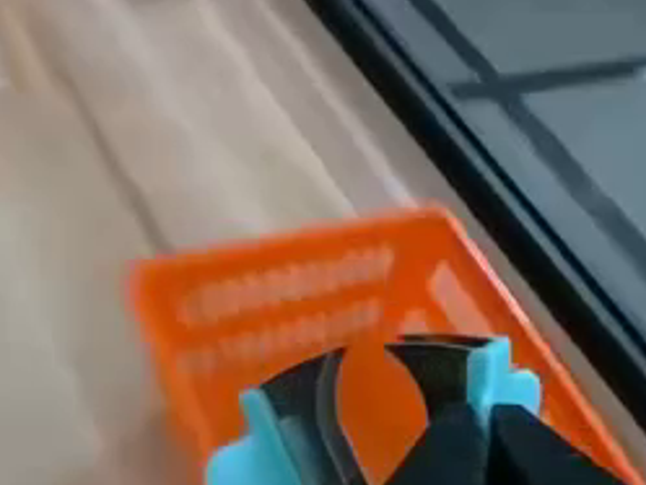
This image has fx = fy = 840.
Prompt: Is the orange basket at (299, 296) more than 14 centimeters from where the picture was taken? Answer yes or no.
Response: Yes

Prompt: Depth reading at the spot at (400, 216)?
Response: 27.8 centimeters

Prompt: Estimate how far from the lens the spot at (398, 198) is.
Response: 37.5 centimeters

Prompt: How far does the orange basket at (299, 296) sit from the spot at (341, 115)?
Response: 15.6 centimeters

Prompt: Straight-line distance, the spot at (271, 22) to the spot at (400, 216)?
Response: 20.4 centimeters

